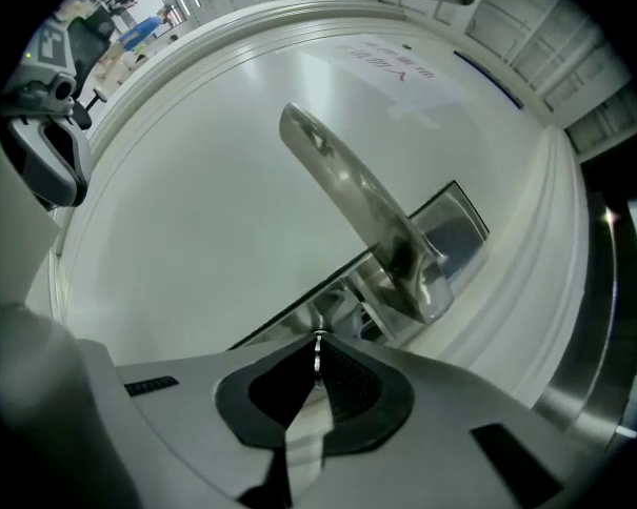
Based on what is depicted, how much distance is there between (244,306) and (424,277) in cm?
13.5

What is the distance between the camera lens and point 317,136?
0.067m

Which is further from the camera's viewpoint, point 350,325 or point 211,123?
point 211,123

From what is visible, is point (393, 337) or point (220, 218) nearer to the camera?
point (393, 337)

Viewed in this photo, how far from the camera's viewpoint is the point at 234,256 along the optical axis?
0.442 feet

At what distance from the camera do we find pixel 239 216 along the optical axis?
0.139 metres

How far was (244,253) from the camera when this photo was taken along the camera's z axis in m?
0.134

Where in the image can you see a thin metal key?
(318,344)

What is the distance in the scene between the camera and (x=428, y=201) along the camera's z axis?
0.436 ft

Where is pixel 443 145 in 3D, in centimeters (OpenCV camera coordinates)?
(15.2, -13.4, 14.1)

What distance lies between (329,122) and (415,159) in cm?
10.3

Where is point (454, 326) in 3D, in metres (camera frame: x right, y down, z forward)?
(0.111, 0.059, 0.099)

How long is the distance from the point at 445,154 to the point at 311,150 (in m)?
0.182

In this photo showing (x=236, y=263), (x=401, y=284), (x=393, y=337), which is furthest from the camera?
(x=236, y=263)

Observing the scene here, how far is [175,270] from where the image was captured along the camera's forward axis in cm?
13.5

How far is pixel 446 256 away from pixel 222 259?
0.675 feet

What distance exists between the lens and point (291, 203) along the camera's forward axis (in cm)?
13.9

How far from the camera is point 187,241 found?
0.455ft
